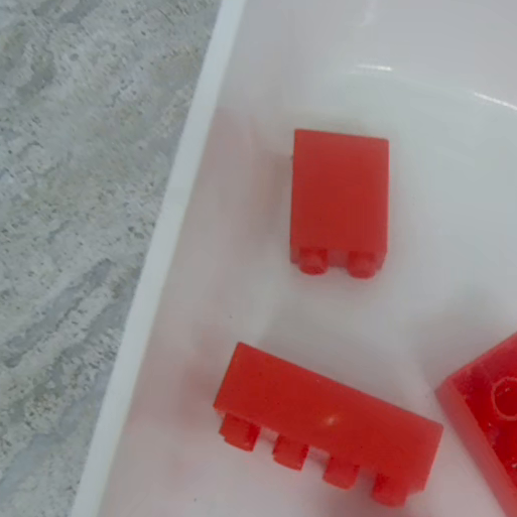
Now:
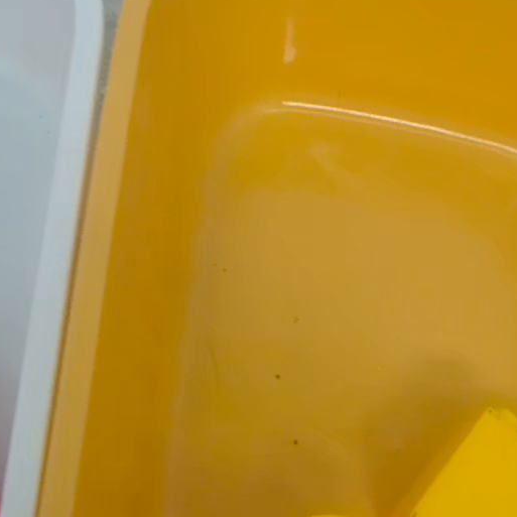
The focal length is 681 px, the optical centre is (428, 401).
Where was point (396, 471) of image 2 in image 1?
out of view
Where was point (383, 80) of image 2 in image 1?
out of view
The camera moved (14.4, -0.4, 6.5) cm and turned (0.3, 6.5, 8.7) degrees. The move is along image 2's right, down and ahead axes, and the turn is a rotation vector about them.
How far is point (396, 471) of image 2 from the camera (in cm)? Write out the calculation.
In image 1: out of view, so can't triangulate
Estimated depth ≈ 21.2 cm
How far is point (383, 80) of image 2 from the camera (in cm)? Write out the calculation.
In image 1: out of view, so can't triangulate
Estimated depth ≈ 22.0 cm
